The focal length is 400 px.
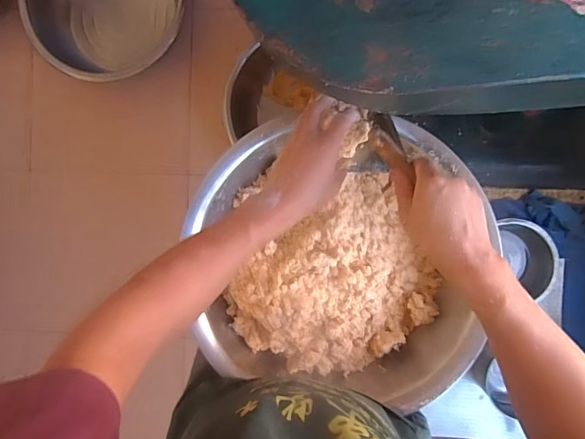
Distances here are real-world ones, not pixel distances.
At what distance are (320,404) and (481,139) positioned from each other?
0.69 meters

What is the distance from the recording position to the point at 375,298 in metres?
0.64

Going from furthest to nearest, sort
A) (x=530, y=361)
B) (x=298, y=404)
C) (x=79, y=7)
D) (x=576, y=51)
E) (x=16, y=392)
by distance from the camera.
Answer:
(x=79, y=7) > (x=298, y=404) > (x=530, y=361) > (x=16, y=392) > (x=576, y=51)

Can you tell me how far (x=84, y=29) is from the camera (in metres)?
1.43

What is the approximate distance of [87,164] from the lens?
1537mm

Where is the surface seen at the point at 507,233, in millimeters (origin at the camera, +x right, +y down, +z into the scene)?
(475, 31, 892)

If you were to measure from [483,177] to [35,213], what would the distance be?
1608 mm

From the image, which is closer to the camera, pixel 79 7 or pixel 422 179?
pixel 422 179

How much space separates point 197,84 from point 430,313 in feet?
3.67

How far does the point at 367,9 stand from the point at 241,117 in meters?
1.21

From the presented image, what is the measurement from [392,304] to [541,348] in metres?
0.32

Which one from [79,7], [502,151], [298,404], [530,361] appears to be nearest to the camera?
[530,361]

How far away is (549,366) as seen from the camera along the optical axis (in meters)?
0.34

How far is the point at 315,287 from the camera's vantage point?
62.1 centimetres

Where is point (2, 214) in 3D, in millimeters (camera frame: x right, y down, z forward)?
(-1273, -23, 1771)

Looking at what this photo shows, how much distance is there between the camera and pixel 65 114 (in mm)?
1428

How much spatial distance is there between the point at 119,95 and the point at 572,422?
149.2 cm

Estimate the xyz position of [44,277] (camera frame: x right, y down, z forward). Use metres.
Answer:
(-1.043, 0.246, 1.695)

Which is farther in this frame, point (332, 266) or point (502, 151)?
point (502, 151)

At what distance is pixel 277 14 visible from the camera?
28.6 centimetres

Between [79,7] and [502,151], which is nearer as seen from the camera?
[502,151]

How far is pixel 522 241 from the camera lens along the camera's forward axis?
0.87m

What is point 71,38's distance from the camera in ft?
4.67
